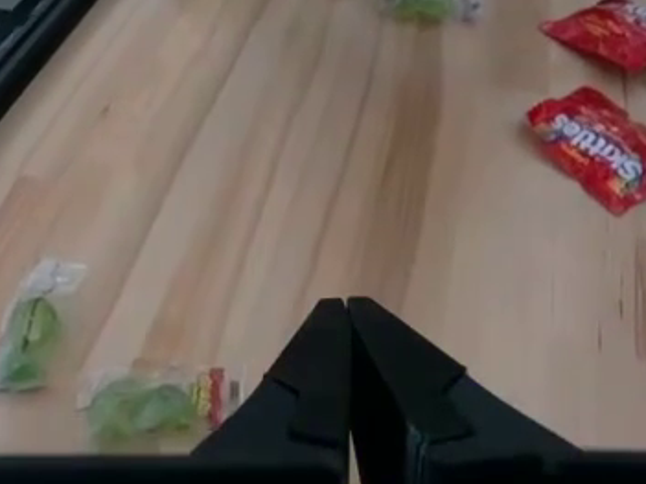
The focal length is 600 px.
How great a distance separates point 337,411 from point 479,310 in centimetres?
24.5

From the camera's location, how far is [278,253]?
31.6cm

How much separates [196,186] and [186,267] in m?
0.055

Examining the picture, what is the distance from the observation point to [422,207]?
1.102 ft

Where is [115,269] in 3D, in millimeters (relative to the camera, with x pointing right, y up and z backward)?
(-110, -15, -307)

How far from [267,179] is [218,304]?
86mm

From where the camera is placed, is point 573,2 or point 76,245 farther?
point 573,2

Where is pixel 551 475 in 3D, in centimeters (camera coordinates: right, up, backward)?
(1.4, -1.4, -3.8)

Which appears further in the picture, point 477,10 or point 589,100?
point 477,10

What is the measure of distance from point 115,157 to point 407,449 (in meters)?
0.324

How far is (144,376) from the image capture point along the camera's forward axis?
0.888ft

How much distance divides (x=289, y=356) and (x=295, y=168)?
0.276 m

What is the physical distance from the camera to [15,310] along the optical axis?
278 mm

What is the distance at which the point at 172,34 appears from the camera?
1.390 ft

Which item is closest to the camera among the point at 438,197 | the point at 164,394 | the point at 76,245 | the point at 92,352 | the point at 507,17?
the point at 164,394

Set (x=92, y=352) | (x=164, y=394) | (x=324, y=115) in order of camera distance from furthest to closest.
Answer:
(x=324, y=115), (x=92, y=352), (x=164, y=394)

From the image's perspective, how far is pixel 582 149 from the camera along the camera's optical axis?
1.154ft

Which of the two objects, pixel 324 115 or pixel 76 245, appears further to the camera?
pixel 324 115

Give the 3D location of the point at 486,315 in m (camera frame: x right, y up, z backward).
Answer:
(0.079, -0.036, -0.298)

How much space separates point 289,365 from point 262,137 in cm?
29.9

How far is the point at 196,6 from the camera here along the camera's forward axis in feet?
1.455

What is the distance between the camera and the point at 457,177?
34.9cm

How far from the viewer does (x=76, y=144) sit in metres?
0.358
